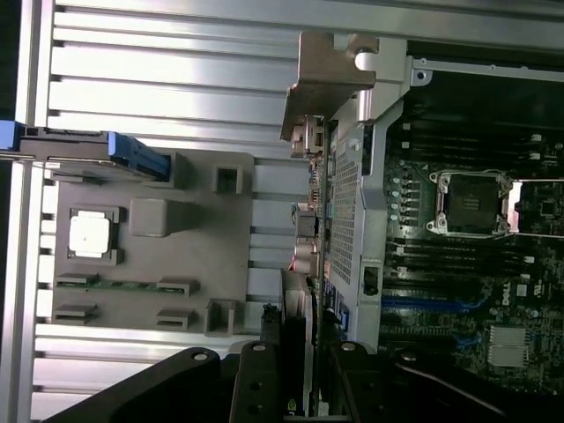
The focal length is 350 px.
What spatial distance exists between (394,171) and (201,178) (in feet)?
0.71

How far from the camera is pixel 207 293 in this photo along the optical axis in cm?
39.8

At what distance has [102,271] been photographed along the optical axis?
39.1 cm

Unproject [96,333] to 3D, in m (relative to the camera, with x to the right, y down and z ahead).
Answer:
(-0.214, 0.137, 0.399)

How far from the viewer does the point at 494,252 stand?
0.39 meters

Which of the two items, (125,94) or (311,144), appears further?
(125,94)

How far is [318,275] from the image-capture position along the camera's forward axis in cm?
14.1

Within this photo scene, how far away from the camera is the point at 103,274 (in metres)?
0.39

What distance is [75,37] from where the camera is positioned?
395 millimetres

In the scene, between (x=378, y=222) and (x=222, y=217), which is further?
(x=222, y=217)

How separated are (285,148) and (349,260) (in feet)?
0.60

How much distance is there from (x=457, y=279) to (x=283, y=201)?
0.22 metres

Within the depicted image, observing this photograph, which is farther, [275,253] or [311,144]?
[275,253]

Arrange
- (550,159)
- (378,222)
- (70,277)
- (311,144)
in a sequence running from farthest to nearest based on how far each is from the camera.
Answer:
(550,159) → (70,277) → (378,222) → (311,144)

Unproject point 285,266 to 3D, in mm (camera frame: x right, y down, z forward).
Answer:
(4, 60, 406)

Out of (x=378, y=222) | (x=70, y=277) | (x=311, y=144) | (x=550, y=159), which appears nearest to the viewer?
(x=311, y=144)

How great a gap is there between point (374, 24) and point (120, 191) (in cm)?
35.4

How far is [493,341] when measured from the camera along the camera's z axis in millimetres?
389

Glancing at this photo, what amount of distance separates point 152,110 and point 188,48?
0.271ft

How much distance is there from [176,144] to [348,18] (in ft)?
0.82

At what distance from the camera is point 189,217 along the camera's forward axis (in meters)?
0.37

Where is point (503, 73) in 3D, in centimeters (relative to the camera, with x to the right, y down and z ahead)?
(15.7, -10.0, 24.2)

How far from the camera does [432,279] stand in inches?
15.35
